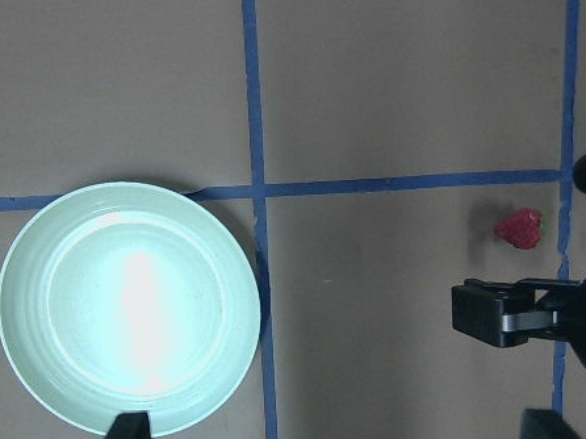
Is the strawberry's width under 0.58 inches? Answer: no
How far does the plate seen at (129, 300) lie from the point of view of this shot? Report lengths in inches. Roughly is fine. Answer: 19
